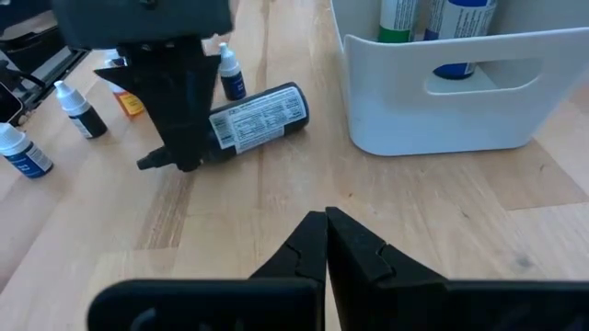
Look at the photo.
Depth of point (498, 190) from the viewer, in inches? Number only.
6.9
Length of the straight line joining point (348, 239) and point (161, 182), in inches? Number only.
6.6
hey which is further back, point (214, 156) or point (348, 239)
point (214, 156)
